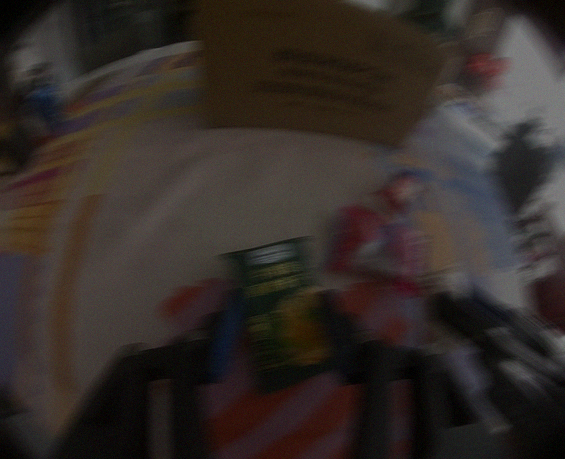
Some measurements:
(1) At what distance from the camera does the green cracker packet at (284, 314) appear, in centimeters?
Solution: 11.4 cm
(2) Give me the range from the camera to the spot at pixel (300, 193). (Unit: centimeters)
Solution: 17.7 cm
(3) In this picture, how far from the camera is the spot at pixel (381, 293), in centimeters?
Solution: 14.8 cm
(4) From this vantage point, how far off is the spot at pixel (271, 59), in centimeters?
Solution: 13.1 cm
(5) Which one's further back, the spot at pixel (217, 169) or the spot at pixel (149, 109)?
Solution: The spot at pixel (149, 109)
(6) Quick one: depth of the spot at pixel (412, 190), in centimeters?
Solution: 17.3 cm
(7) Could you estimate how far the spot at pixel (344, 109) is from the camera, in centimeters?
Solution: 17.7 cm
